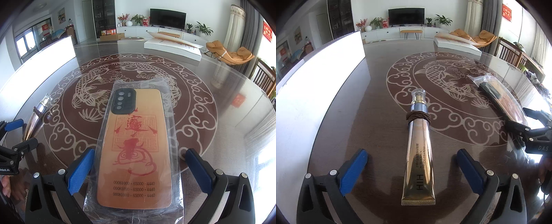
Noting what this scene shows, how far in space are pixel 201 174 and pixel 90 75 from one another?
0.252 meters

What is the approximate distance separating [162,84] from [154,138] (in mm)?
112

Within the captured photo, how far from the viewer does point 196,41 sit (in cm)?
166.3

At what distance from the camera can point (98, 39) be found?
2.385m

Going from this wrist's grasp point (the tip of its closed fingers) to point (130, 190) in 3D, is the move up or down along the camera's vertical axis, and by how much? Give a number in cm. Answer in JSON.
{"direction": "down", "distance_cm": 2.4}

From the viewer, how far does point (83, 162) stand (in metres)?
0.079

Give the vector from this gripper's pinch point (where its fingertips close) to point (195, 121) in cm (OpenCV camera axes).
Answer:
(7.5, -3.2, 0.2)

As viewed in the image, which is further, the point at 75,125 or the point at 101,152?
the point at 75,125

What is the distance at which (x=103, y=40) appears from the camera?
7.095ft

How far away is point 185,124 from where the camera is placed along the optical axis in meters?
0.129

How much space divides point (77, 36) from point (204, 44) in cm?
426.1

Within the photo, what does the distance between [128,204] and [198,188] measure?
73mm

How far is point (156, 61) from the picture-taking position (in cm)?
23.9

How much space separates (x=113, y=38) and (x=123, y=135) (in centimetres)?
288.7

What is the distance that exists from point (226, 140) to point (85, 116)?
20.5 cm

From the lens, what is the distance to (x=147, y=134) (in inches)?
4.17

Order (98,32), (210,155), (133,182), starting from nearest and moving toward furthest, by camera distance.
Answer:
(133,182)
(210,155)
(98,32)

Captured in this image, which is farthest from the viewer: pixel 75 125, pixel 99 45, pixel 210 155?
pixel 99 45

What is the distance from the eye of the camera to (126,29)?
2.013 m

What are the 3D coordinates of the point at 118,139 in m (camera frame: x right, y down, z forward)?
(-0.021, 0.021, 0.103)

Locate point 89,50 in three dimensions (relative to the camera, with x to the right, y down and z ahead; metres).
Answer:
(-0.220, -0.298, 0.354)

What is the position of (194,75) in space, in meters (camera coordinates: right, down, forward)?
(0.127, -0.099, 0.207)

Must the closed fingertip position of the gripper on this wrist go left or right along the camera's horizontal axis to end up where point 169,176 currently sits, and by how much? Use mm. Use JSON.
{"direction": "right", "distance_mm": 26}

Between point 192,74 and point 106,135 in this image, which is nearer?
point 106,135

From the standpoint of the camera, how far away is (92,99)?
0.156 meters

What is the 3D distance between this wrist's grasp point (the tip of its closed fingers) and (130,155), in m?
0.038

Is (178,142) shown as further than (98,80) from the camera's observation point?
No
